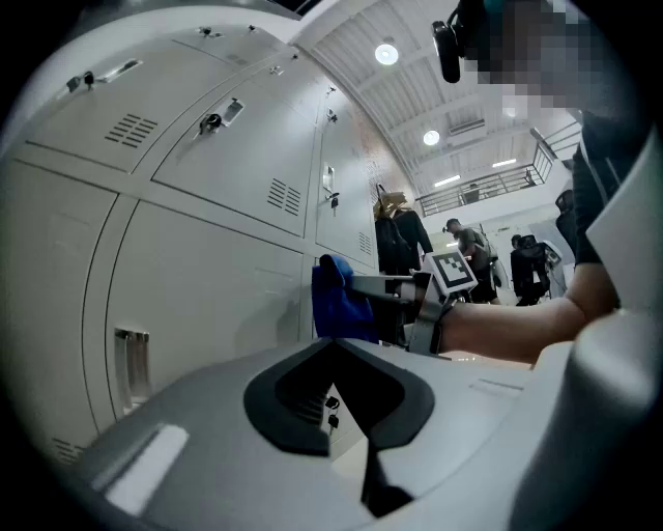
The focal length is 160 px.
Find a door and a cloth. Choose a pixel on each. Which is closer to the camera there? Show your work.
Door: at (206, 279), depth ≈ 16.1 cm
Cloth: at (335, 302), depth ≈ 21.6 cm
Compare the depths: 16.1 < 21.6
Closer: door
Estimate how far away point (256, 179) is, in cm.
23.8
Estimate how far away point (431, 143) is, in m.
3.416
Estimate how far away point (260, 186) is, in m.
0.242
